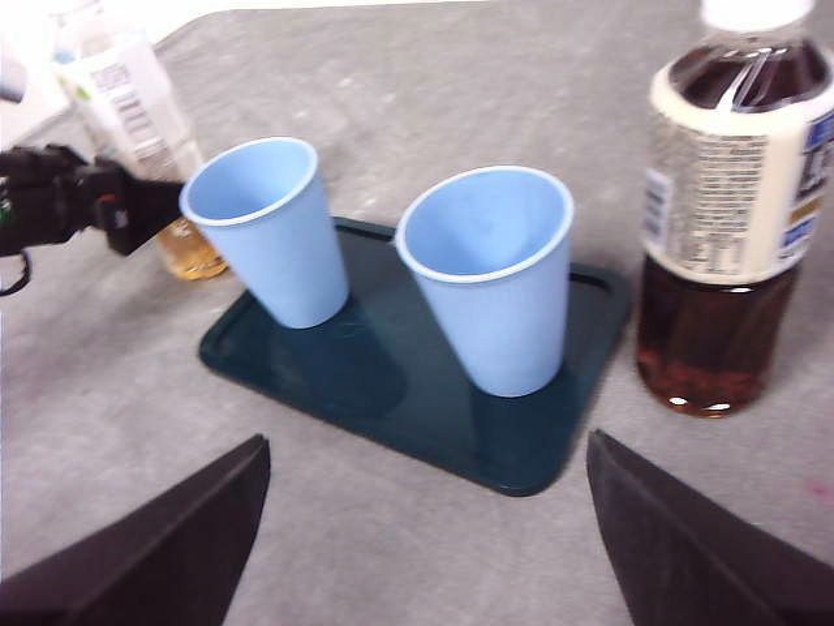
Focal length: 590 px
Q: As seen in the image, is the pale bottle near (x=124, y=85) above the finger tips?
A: Yes.
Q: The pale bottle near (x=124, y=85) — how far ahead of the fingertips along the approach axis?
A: 27.1 centimetres.
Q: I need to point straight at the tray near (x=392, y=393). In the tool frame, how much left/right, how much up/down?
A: Left: 2.1 centimetres, down: 10.1 centimetres.
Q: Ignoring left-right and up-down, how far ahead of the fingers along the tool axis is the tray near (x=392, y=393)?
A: 20.5 centimetres.
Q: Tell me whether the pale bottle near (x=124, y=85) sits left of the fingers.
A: Yes.
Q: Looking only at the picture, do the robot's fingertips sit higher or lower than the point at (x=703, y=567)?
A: Higher.
